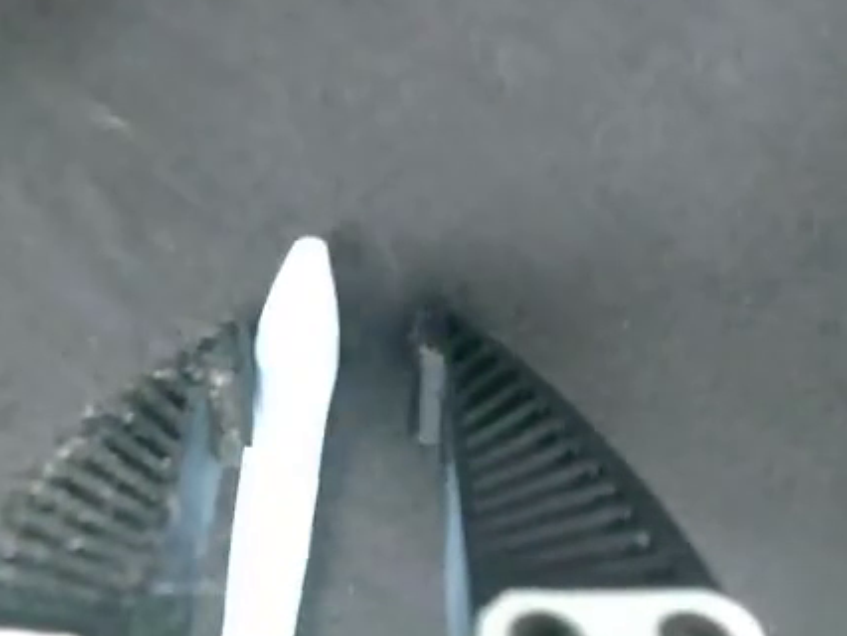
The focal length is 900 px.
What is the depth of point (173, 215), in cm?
11.9
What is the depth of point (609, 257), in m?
0.120
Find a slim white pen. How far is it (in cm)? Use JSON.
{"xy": [297, 330], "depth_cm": 12.4}
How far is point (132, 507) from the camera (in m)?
0.092
